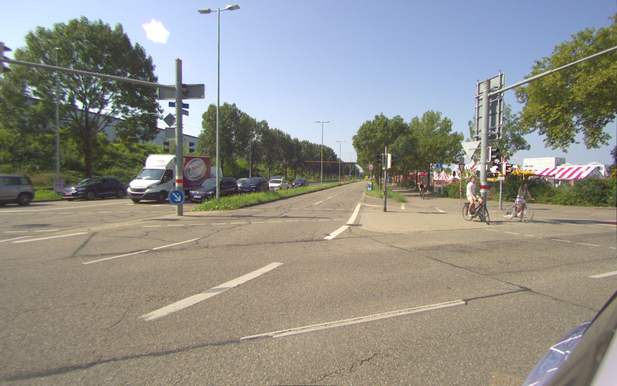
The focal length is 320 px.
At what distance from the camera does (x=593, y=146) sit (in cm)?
2409

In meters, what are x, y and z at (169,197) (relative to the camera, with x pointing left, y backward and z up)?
(5.65, -13.39, -0.32)

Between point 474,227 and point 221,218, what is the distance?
9564 mm

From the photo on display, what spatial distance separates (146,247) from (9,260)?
7.62 ft

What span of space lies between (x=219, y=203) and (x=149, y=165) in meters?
6.57

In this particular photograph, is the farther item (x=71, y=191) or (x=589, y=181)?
(x=589, y=181)

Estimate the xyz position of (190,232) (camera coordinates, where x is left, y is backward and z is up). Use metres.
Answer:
(3.34, -9.34, -1.21)

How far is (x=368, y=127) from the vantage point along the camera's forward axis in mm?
33810

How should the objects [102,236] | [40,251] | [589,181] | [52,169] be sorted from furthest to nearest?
[52,169] > [589,181] > [102,236] > [40,251]

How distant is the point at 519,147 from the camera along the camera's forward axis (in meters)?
26.3

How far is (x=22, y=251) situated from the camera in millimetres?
6651

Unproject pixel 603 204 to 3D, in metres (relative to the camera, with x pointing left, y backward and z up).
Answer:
(-21.35, -22.77, -1.02)

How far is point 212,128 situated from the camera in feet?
145

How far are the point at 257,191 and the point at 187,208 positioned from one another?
703 cm

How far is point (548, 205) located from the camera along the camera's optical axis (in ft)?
73.5

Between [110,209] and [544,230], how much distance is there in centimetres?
1787

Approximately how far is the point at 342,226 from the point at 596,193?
2324cm

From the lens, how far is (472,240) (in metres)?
8.73

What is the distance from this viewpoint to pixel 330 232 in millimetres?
9770

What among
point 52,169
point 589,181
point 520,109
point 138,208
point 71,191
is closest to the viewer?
point 138,208

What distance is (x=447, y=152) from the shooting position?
35220 millimetres

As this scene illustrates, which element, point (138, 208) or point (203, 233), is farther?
point (138, 208)

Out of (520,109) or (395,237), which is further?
(520,109)
